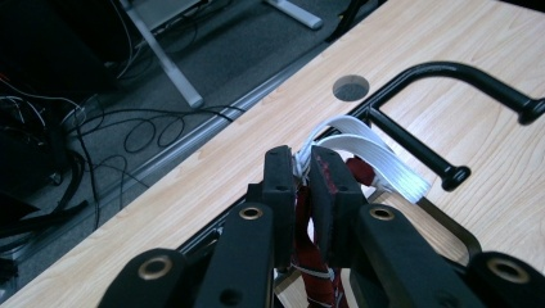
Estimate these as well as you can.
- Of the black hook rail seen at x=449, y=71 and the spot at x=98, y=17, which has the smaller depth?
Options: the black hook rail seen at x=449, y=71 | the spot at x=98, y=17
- the black hook rail seen at x=449, y=71
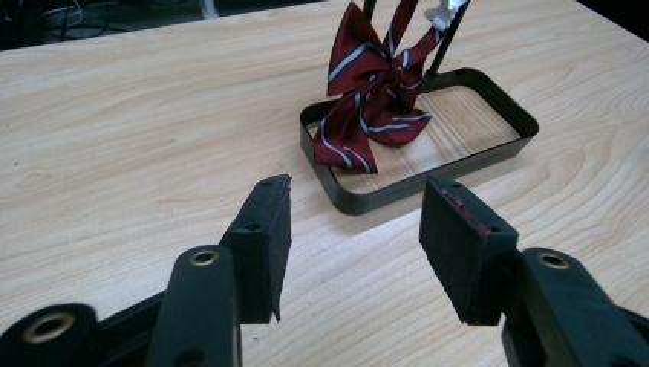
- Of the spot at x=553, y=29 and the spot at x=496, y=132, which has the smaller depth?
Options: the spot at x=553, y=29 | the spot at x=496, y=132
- the spot at x=496, y=132
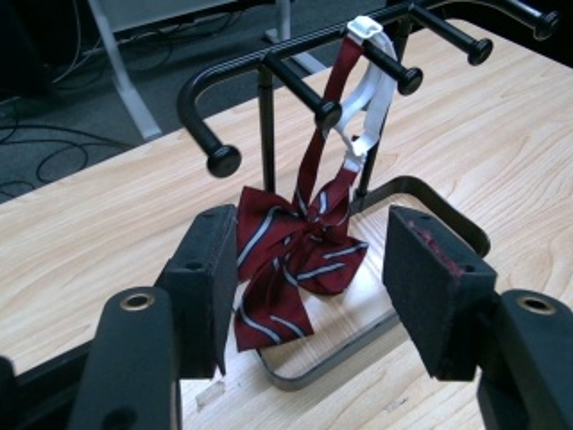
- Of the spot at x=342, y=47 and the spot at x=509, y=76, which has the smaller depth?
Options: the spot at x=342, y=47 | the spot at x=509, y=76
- the spot at x=342, y=47
